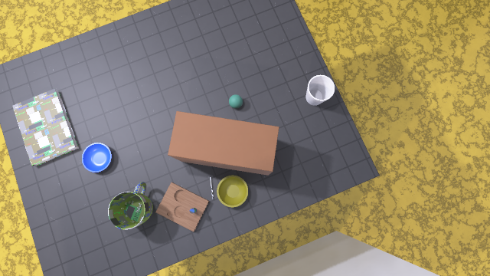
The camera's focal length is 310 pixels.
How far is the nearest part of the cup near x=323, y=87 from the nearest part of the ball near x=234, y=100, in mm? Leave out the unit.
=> 181
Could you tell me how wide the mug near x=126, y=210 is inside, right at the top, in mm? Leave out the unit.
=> 88
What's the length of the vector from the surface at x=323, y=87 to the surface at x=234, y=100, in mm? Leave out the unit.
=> 254
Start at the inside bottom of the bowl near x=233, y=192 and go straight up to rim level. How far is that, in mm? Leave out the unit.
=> 26
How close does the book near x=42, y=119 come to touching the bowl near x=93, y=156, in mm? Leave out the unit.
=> 29
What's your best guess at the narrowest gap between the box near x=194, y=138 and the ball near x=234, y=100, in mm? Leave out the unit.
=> 65
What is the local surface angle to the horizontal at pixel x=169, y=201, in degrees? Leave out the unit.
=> 0
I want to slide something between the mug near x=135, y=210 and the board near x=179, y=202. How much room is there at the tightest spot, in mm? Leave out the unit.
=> 10
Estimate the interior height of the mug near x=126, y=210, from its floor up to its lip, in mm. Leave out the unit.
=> 93
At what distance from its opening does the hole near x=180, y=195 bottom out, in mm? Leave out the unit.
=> 8
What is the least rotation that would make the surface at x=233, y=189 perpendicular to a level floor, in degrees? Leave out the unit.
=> 89
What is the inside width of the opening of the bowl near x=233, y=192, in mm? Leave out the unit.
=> 75
